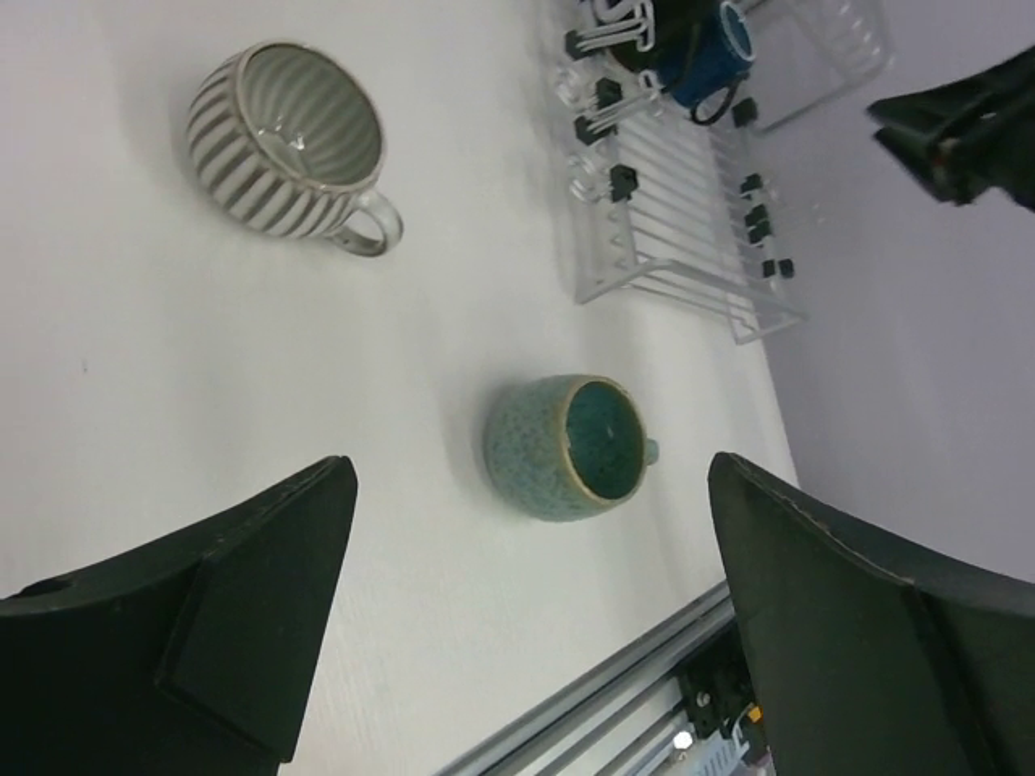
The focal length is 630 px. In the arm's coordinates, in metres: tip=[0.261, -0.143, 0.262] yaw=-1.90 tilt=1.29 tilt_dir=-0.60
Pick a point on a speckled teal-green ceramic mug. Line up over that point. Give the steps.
Speckled teal-green ceramic mug: at (558, 421)
Spot straight below the gripper: (209, 537)
Gap right in the picture ≈ 0.181 m
Gap up in the picture ≈ 0.081 m
Picture right, in the arm's axes = (cos(yaw), sin(yaw)) = (cos(-1.90), sin(-1.90)) = (-0.323, -0.946)
Picture up, in the arm's axes = (-sin(yaw), cos(yaw)) = (0.946, -0.323)
Move = gap right · picture right + gap up · picture up = 0.181 · (-0.323, -0.946) + 0.081 · (0.946, -0.323) = (0.018, -0.197) m
Goal = tip + move = (0.261, -0.143) + (0.018, -0.197) = (0.279, -0.340) m
Distance to move = √(0.018² + (-0.197)²) = 0.198 m
Lined up before the move (within 0.02 m)? 0.198 ≥ 0.02, so no
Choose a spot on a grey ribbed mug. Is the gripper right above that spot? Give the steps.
Grey ribbed mug: at (285, 138)
Spot straight below the gripper: (209, 537)
Gap right in the picture ≈ 0.000 m
Gap up in the picture ≈ 0.236 m
Picture right, in the arm's axes = (cos(yaw), sin(yaw)) = (cos(-1.90), sin(-1.90)) = (-0.323, -0.946)
Picture up, in the arm's axes = (-sin(yaw), cos(yaw)) = (0.946, -0.323)
Move = gap right · picture right + gap up · picture up = 0.000 · (-0.323, -0.946) + 0.236 · (0.946, -0.323) = (0.223, -0.076) m
Goal = tip + move = (0.261, -0.143) + (0.223, -0.076) = (0.484, -0.219) m
Distance to move = √(0.223² + (-0.076)²) = 0.236 m
Lined up (within 0.02 m)? 0.236 ≥ 0.02, so no
